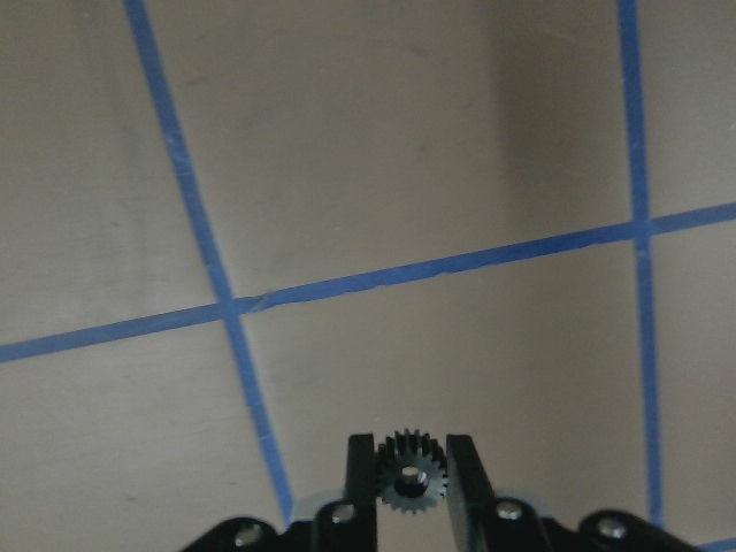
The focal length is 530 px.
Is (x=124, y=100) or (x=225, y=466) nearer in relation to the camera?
(x=124, y=100)

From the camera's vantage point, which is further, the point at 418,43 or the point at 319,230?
the point at 319,230

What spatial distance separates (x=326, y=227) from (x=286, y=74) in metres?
0.08

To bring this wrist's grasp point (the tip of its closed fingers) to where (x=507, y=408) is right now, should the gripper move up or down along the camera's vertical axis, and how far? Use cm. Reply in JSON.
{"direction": "down", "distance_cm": 2.5}

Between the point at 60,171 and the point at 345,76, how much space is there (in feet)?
0.51

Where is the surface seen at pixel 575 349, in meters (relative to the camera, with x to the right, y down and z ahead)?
(0.123, 0.044, 0.322)

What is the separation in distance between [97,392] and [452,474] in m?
0.25

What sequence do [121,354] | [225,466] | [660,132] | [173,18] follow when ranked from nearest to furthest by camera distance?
[173,18], [660,132], [121,354], [225,466]

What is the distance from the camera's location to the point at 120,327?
30.2 centimetres

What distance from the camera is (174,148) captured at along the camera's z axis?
0.904 feet

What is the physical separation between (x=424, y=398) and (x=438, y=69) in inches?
7.39

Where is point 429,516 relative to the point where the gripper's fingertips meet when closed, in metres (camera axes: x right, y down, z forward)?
(0.027, 0.101, 0.193)

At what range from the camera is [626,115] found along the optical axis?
28.3 centimetres

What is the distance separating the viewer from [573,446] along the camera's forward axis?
34.2cm

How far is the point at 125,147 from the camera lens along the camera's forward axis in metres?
0.27

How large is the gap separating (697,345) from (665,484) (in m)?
0.10

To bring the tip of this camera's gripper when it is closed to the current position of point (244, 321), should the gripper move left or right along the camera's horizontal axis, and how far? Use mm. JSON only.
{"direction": "left", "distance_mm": 84}

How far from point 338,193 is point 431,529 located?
23.1 cm

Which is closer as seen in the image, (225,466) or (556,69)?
(556,69)

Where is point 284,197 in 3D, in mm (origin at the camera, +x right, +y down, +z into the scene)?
(-46, -42, 286)

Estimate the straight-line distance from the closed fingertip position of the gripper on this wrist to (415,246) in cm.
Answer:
15.7

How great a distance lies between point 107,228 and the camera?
286mm

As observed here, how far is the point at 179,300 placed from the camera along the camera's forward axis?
0.983ft

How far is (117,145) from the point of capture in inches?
10.76

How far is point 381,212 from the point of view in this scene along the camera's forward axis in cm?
29.1

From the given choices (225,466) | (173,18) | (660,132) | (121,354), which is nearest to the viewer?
(173,18)

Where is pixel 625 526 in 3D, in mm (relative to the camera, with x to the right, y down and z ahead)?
(49, 49, 103)
